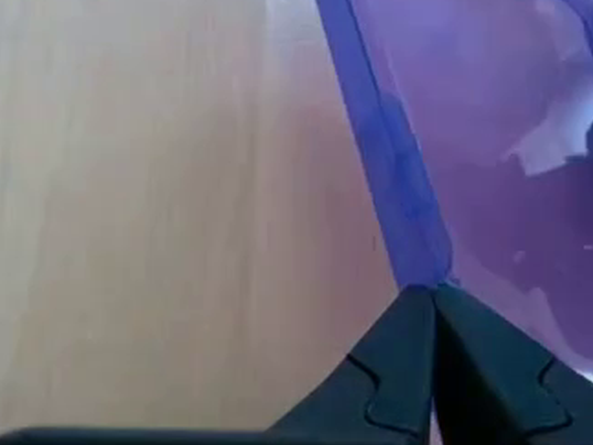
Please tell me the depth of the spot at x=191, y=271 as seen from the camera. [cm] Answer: approx. 13.7 cm
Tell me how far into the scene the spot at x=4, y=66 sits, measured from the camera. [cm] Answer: approx. 13.7 cm
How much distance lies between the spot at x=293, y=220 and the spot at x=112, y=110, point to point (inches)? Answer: approx. 2.0 in
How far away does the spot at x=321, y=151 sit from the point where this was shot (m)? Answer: approx. 0.171 m
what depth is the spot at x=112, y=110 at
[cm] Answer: approx. 14.5 cm
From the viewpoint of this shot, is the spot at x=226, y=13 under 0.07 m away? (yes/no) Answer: no
